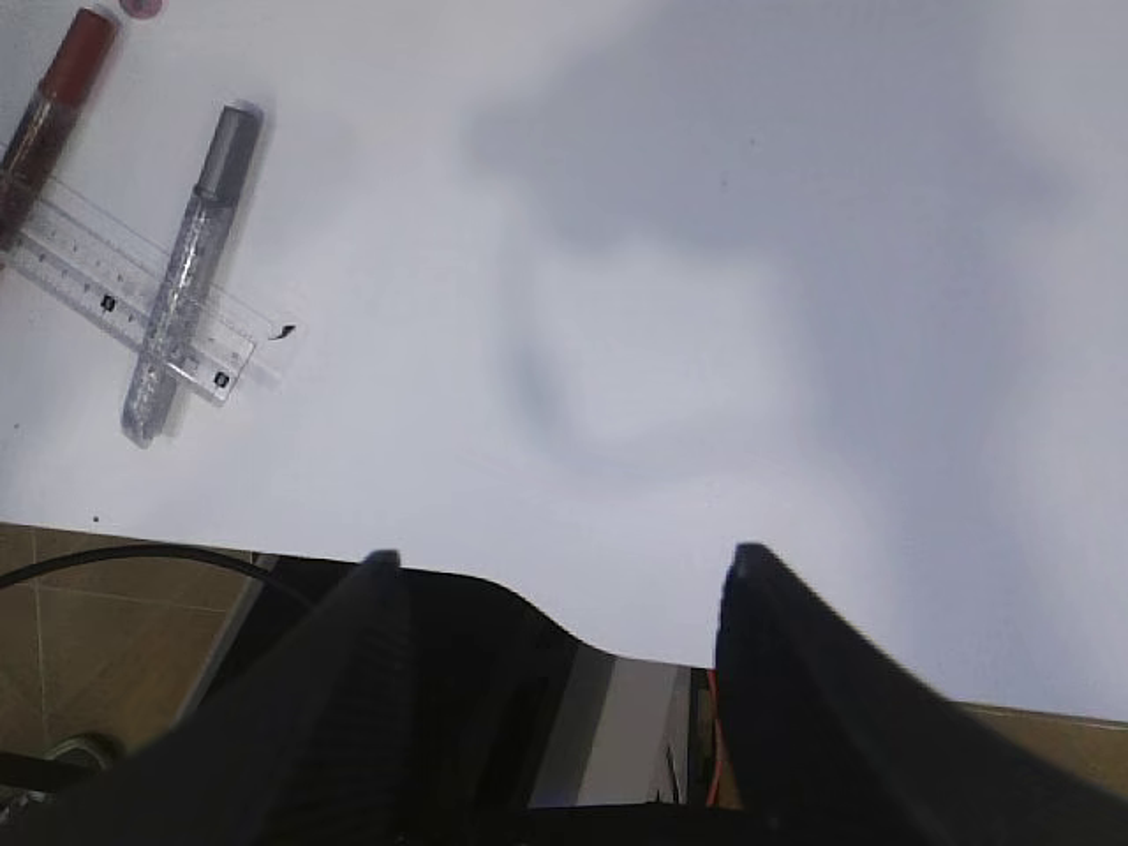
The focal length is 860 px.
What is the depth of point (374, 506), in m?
0.327
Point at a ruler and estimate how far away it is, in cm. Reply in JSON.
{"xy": [73, 247], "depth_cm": 32.3}
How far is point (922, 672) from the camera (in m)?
0.306
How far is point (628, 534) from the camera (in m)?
0.314
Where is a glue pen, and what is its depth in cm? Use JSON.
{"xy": [214, 201], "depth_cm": 30.4}
